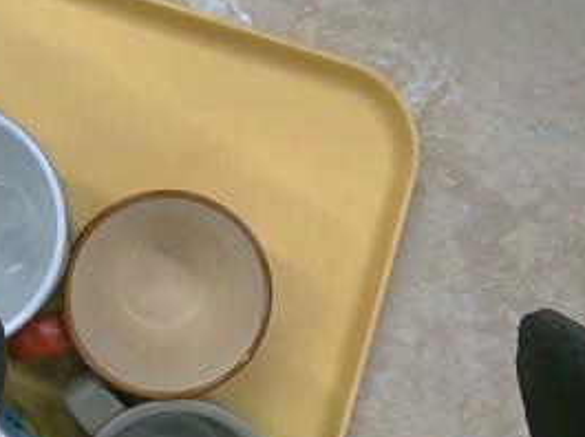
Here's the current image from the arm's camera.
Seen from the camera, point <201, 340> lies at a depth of 302 mm.
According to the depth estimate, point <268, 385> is 327 mm from the camera.
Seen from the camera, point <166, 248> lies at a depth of 311 mm.
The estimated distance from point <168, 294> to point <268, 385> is 52 mm.
